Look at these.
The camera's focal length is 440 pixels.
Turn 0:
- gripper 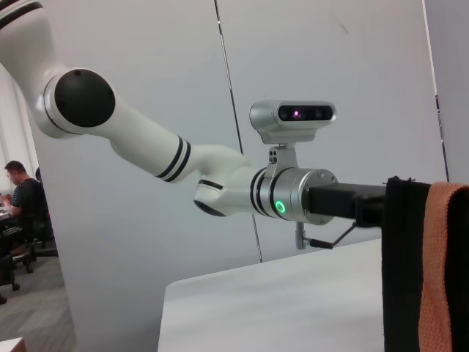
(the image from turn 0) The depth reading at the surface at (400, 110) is 92 cm.
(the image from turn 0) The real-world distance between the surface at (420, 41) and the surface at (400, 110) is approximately 14 cm.
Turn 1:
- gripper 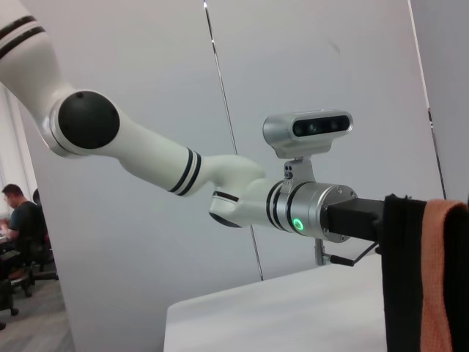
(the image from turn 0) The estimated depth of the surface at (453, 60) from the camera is 86 cm.
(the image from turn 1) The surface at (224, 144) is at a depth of 90 cm.
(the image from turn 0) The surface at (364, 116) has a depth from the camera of 91 cm.
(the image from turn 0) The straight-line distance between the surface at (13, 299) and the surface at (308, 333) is 350 cm.
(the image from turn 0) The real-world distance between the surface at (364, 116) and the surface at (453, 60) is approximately 19 cm.
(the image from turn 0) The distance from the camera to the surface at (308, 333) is 56 cm.
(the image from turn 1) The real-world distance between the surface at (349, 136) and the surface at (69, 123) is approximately 60 cm.
